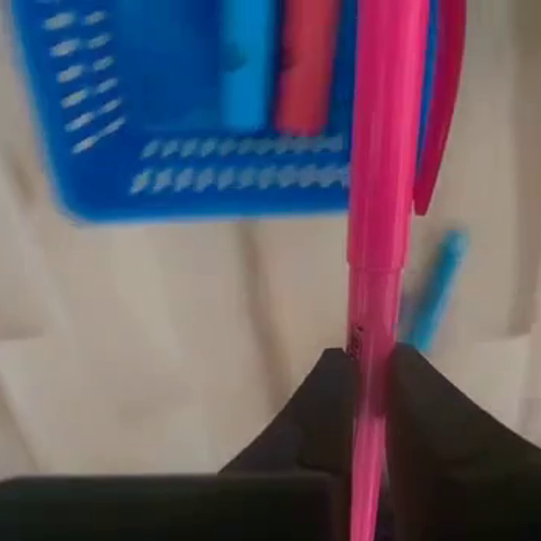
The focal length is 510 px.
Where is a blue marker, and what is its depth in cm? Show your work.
Location: (240, 76)
Opposite edges: (223, 65), (273, 66)
Size in pixels = √((273 − 223)² + (66 − 65)²) = 50 px
Actual size ≈ 1.7 cm
Depth = focal length × actual size ÷ size in pixels = 510 × 1.7 ÷ 50 = 17.3 cm
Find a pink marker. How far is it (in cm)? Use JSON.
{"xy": [370, 335], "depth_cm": 9.8}
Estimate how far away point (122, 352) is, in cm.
25.2
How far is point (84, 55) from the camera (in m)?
0.159
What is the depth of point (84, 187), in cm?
15.4
